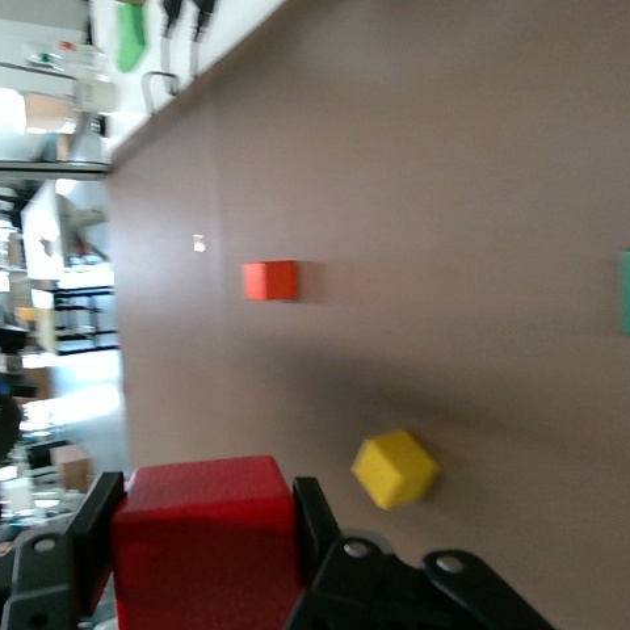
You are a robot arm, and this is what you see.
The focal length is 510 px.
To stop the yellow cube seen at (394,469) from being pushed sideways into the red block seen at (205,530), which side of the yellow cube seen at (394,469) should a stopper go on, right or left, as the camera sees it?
left
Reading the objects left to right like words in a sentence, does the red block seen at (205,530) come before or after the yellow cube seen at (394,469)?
before
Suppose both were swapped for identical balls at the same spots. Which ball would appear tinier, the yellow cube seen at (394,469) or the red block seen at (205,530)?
the yellow cube
